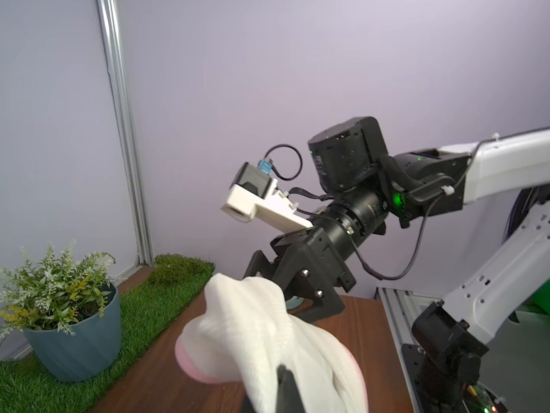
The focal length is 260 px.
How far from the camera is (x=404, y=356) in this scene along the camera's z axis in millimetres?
485

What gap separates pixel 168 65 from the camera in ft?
2.03

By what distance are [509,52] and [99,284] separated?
825 mm

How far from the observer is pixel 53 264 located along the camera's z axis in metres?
0.39

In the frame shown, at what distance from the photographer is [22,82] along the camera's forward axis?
17.87 inches

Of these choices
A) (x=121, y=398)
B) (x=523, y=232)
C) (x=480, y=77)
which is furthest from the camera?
(x=480, y=77)

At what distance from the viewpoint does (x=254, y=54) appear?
58.4 centimetres

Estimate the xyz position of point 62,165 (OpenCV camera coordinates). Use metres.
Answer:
(-0.434, -0.076, 0.528)

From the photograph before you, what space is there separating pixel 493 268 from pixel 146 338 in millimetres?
603

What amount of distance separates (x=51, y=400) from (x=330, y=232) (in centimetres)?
49.1

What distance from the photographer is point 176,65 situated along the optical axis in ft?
2.02

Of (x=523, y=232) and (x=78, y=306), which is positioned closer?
(x=523, y=232)

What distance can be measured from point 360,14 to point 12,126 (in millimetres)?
654

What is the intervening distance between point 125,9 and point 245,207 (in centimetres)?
61.1

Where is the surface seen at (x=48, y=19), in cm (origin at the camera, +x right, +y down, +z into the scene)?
(-41.2, -31.6, 49.1)

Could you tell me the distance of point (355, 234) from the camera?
0.878 feet

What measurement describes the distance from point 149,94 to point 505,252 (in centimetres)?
75.4

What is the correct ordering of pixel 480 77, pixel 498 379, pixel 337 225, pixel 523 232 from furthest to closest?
pixel 480 77, pixel 498 379, pixel 523 232, pixel 337 225

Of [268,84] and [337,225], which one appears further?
[268,84]

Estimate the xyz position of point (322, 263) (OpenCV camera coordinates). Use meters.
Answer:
(0.040, 0.047, 0.220)

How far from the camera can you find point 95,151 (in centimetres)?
60.0

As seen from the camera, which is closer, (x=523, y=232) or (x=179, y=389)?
(x=523, y=232)

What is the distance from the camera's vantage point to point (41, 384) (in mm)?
391
